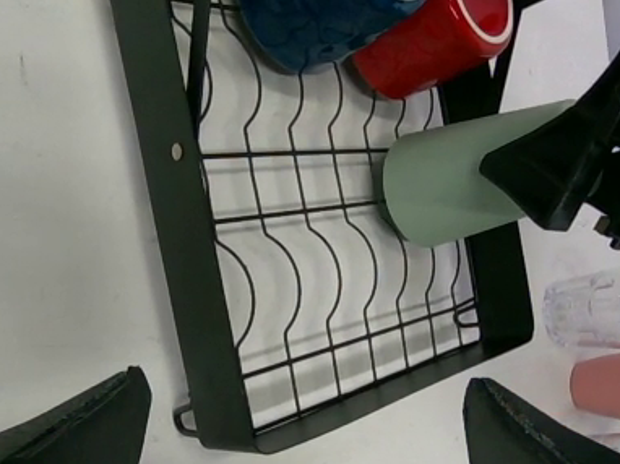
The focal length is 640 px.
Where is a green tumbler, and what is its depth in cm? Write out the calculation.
Pixel: (435, 193)
Edges: (469, 122), (493, 228)
Span in pixels = sqrt((493 - 469)^2 + (228 - 122)^2) = 109 px
Actual span ≈ 7.3 cm
Distance from the camera = focal length * actual span / span in pixels = 640 * 7.3 / 109 = 42.9 cm
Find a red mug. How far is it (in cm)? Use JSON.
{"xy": [460, 28], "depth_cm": 39.6}
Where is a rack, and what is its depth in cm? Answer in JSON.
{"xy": [312, 317], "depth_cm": 43.1}
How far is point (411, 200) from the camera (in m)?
0.442
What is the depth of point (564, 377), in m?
0.668
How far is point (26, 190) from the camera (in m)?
0.314
